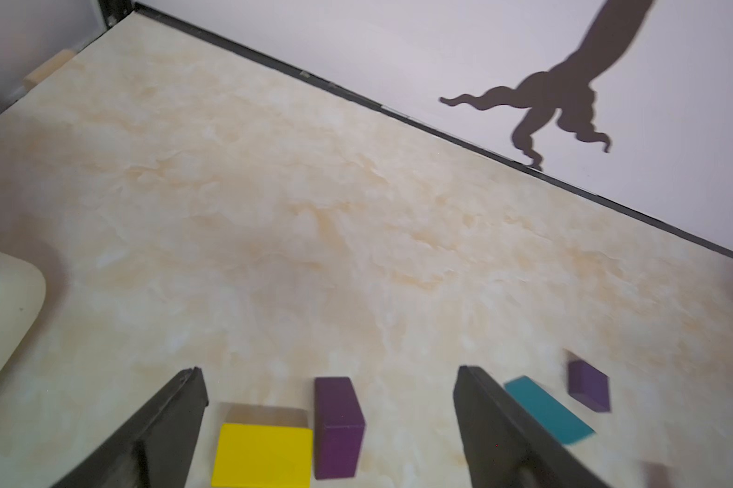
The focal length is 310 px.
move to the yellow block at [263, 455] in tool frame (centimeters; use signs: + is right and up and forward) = [-4, -13, 5]
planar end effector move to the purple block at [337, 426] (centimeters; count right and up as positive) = [1, -12]
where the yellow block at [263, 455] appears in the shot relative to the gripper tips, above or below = below
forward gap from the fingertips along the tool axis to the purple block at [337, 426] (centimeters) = 6
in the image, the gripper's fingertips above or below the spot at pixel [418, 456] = above
